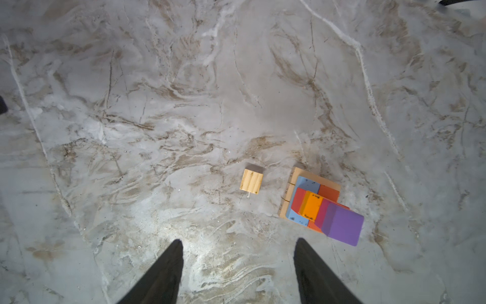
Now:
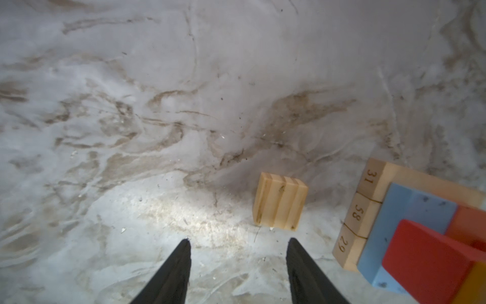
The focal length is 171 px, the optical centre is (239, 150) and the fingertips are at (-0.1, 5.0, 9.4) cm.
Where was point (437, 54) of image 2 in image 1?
[317, 126]
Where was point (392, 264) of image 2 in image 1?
[295, 207]
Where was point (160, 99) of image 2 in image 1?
[205, 134]
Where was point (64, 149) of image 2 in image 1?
[163, 150]
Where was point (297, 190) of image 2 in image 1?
[258, 175]
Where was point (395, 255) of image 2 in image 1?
[294, 201]
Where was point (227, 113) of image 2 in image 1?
[232, 142]
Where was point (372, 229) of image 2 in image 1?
[290, 196]
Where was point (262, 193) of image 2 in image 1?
[243, 177]
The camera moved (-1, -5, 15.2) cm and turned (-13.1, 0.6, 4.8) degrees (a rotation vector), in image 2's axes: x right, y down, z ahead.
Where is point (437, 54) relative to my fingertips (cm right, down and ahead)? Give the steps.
Match in image 1: (317, 126)
Lens distortion: small
With the camera's turn undone = (317, 126) rotated by (13.1, -0.6, -4.8) degrees = (316, 77)
Disparity in x = 316 − 437 = -121 px
Pixels from centre = 316 − 239 = 77 px
Depth = (focal length × move right − pixels from centre × move ahead) / disparity = (171 × (-1) − 77 × 15.2) / (-121) = (-171 − 1170.4) / (-121) = -1341.4 / (-121) = 11.1 cm
Right of the camera ≈ 12.9 cm
Down from the camera ≈ -5.9 cm
From the fingertips = (right, down, depth) − fingertips = (12.9, -5.9, 11.1) − (-0.1, 5.0, 9.4) = (13.0, -10.9, 1.7) cm
If I closed now, would that point be between the fingertips? no
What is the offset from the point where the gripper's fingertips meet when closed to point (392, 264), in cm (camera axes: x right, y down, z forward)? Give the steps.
Match in image 1: (295, 207)
Lens distortion: small
With the camera's turn undone = (295, 207) rotated by (13.1, -0.6, -4.8) degrees = (293, 161)
Disparity in y = 161 − 264 = -103 px
Pixels from centre = 161 − 150 = 11 px
Depth = (focal length × move down − pixels from centre × move ahead) / disparity = (171 × (-5) − 11 × 15.2) / (-103) = (-855 − 167.2) / (-103) = -1022.2 / (-103) = 9.9 cm
Right of the camera ≈ 8.9 cm
Down from the camera ≈ 6.2 cm
From the fingertips = (right, down, depth) − fingertips = (8.9, 6.2, 9.9) − (-0.1, 5.0, 9.4) = (9.0, 1.2, 0.5) cm
If I closed now, would that point be between the fingertips? no
